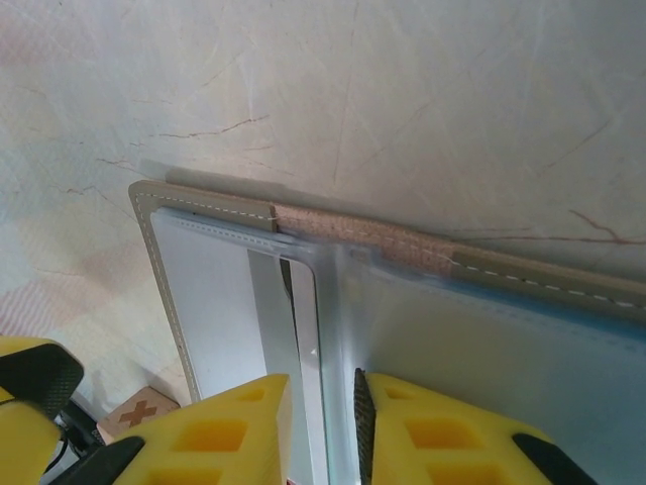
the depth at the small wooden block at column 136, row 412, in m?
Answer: It's 0.199 m away.
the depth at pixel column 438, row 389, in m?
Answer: It's 0.081 m away.
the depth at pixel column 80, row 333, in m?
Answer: It's 0.255 m away.
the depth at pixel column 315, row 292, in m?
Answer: It's 0.089 m away.
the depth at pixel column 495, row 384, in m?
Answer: It's 0.073 m away.
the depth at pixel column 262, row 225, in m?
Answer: It's 0.096 m away.
